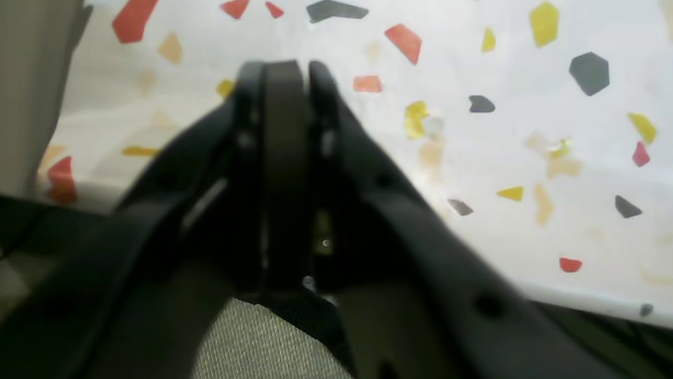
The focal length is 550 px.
Relative to the camera, is the surface at (593, 106) farther off than the surface at (473, 321)?
(1) Yes
(2) No
-> (1) Yes
Please compare the surface at (31, 16) and the surface at (475, 37) and say which is nearer to the camera.
(1) the surface at (475, 37)
(2) the surface at (31, 16)
-> (2) the surface at (31, 16)
Distance from camera to the surface at (650, 34): does it exceed 40 centimeters?
(1) No
(2) Yes
-> (1) No
Depth estimate for the surface at (563, 191), please.
(1) 19.3 centimeters
(2) 6.0 centimeters
(3) 10.8 centimeters
-> (1) 19.3 centimeters
